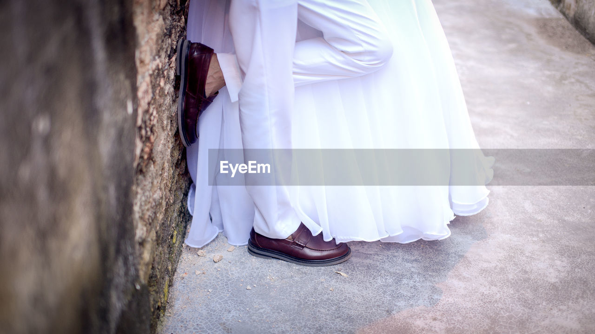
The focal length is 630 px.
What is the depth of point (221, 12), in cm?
180.8
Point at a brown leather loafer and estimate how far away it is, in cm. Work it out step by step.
Pixel: (192, 86)
Opposite edges: (187, 146), (195, 42)
Size in the image = √((195 − 187)² + (146 − 42)²) = 104 px
True size ≈ 28.2 cm
Distance from the camera = focal length × true size ÷ size in the image = 630 × 28.2 ÷ 104 = 170.8 cm
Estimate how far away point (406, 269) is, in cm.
180.1
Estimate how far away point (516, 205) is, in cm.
207.6
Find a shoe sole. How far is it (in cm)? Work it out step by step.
Pixel: (182, 82)
Opposite edges: (182, 38), (182, 143)
Size in the image = 143 − 38 = 105 px
True size ≈ 27.8 cm
Distance from the camera = focal length × true size ÷ size in the image = 630 × 27.8 ÷ 105 = 166.8 cm
